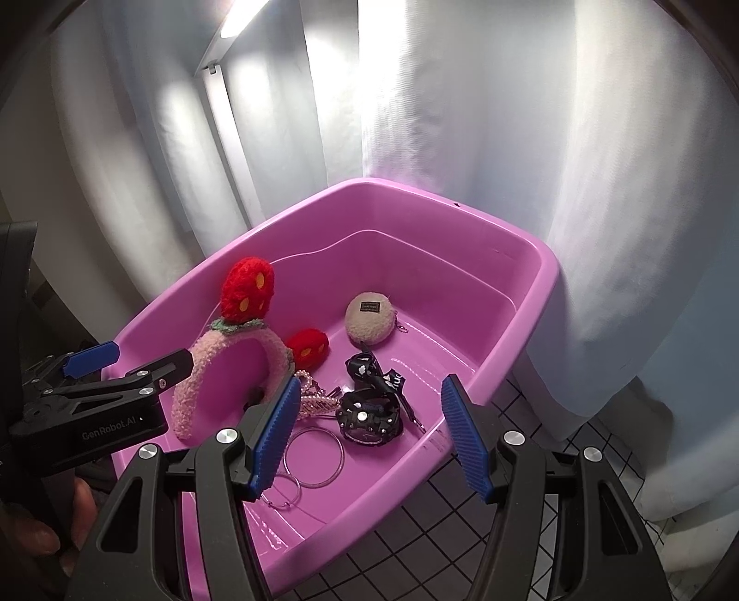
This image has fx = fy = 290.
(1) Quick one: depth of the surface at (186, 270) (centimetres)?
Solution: roughly 48.5 centimeters
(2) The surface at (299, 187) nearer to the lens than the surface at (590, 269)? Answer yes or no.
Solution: no
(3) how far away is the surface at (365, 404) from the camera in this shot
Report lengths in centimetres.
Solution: roughly 27.8 centimeters
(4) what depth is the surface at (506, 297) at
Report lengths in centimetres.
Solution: roughly 25.3 centimeters
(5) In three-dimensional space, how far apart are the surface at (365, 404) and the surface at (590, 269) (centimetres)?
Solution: roughly 23.5 centimeters
